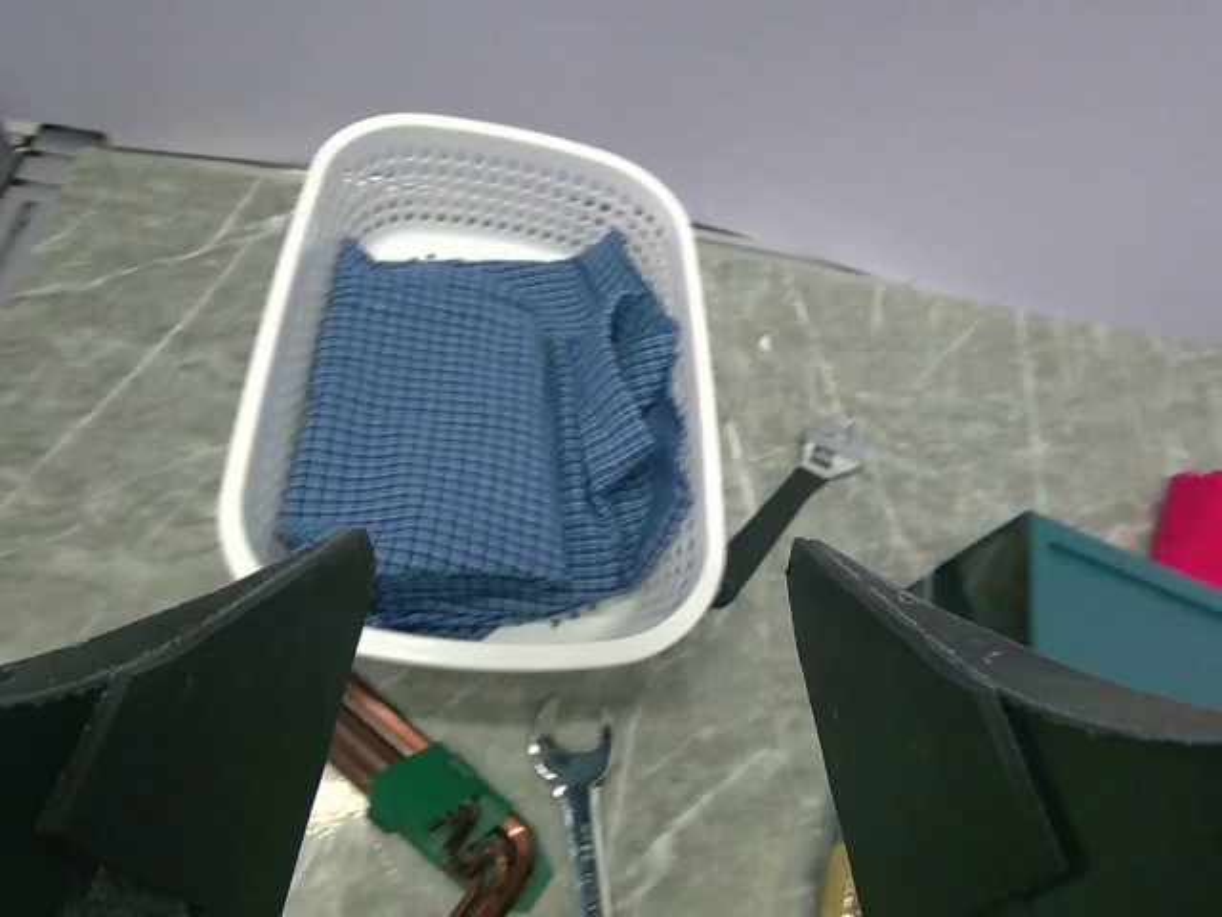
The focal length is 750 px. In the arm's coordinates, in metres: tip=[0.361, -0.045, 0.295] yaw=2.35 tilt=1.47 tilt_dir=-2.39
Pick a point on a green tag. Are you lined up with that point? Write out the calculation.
Green tag: at (449, 812)
Going straight down, the gripper lands at: (454, 782)
Error right in the image ≈ 0.000 m
Error up in the image ≈ -0.013 m
Image right, in the arm's axes = (cos(yaw), sin(yaw)) = (cos(2.35), sin(2.35)) = (-0.703, 0.711)
Image up, in the arm's axes = (-sin(yaw), cos(yaw)) = (-0.711, -0.703)
Move = error right * image right + error up * image up = 0.000 * (-0.703, 0.711) + (-0.013) * (-0.711, -0.703) = (0.009, 0.009) m
Target = tip + move = (0.361, -0.045) + (0.009, 0.009) = (0.370, -0.036) m
Distance to move = sqrt(0.009^2 + 0.009^2) = 0.013 m
Lined up (within 0.02 m)? 0.013 < 0.02, so yes
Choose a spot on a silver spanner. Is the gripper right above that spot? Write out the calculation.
Silver spanner: at (573, 784)
Going straight down, the gripper lands at: (454, 782)
Error right in the image ≈ 0.064 m
Error up in the image ≈ 0.007 m
Image right, in the arm's axes = (cos(yaw), sin(yaw)) = (cos(2.35), sin(2.35)) = (-0.703, 0.711)
Image up, in the arm's axes = (-sin(yaw), cos(yaw)) = (-0.711, -0.703)
Move = error right * image right + error up * image up = 0.064 * (-0.703, 0.711) + 0.007 * (-0.711, -0.703) = (-0.050, 0.041) m
Target = tip + move = (0.361, -0.045) + (-0.050, 0.041) = (0.311, -0.004) m
Distance to move = sqrt((-0.050)^2 + 0.041^2) = 0.065 m
Lined up (within 0.02 m)? 0.065 >= 0.02, so no
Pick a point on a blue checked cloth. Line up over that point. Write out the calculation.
Blue checked cloth: at (478, 421)
Going straight down, the gripper lands at: (454, 782)
Error right in the image ≈ -0.012 m (as if seen from straight overhead; perspective puts the point's pixel right of the landing spot)
Error up in the image ≈ 0.184 m
Image right, in the arm's axes = (cos(yaw), sin(yaw)) = (cos(2.35), sin(2.35)) = (-0.703, 0.711)
Image up, in the arm's axes = (-sin(yaw), cos(yaw)) = (-0.711, -0.703)
Move = error right * image right + error up * image up = -0.012 * (-0.703, 0.711) + 0.184 * (-0.711, -0.703) = (-0.122, -0.138) m
Target = tip + move = (0.361, -0.045) + (-0.122, -0.138) = (0.239, -0.183) m
Distance to move = sqrt((-0.122)^2 + (-0.138)^2) = 0.184 m
Lined up before the move (within 0.02 m)? 0.184 >= 0.02, so no
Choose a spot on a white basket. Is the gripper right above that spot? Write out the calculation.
White basket: at (697, 421)
Going straight down, the gripper lands at: (454, 782)
Error right in the image ≈ 0.107 m
Error up in the image ≈ 0.187 m
Image right, in the arm's axes = (cos(yaw), sin(yaw)) = (cos(2.35), sin(2.35)) = (-0.703, 0.711)
Image up, in the arm's axes = (-sin(yaw), cos(yaw)) = (-0.711, -0.703)
Move = error right * image right + error up * image up = 0.107 * (-0.703, 0.711) + 0.187 * (-0.711, -0.703) = (-0.208, -0.055) m
Target = tip + move = (0.361, -0.045) + (-0.208, -0.055) = (0.153, -0.100) m
Distance to move = sqrt((-0.208)^2 + (-0.055)^2) = 0.215 m
Lined up (within 0.02 m)? 0.215 >= 0.02, so no
